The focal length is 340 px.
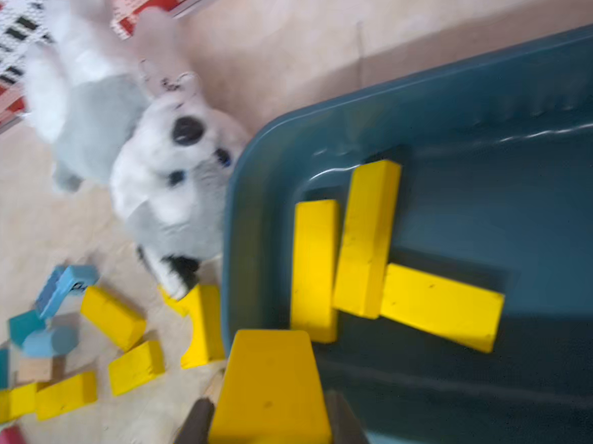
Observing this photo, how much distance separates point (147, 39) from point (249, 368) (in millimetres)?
316

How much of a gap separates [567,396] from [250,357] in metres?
0.17

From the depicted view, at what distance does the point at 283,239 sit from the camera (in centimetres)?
26.0

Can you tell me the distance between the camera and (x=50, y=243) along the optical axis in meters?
0.43

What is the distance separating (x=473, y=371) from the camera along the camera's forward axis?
19.8cm

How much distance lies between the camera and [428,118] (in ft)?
0.66

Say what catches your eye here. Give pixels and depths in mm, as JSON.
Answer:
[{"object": "teal bin", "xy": [461, 71], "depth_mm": 167}, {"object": "yellow block", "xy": [266, 369], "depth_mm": 92}]

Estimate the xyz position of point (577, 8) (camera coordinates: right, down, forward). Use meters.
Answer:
(0.160, -0.114, 0.214)

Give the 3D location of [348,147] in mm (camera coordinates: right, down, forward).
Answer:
(33, -45, 230)

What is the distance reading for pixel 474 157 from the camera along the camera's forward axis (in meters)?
0.22

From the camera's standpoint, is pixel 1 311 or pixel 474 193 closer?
pixel 474 193

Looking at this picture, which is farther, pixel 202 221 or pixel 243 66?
pixel 243 66

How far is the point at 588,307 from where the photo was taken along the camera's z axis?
0.599ft

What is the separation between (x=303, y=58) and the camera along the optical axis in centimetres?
29.5

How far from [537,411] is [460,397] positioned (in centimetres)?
3.4

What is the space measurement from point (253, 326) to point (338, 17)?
237mm

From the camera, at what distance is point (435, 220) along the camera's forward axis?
0.22 m

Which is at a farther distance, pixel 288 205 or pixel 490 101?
pixel 288 205
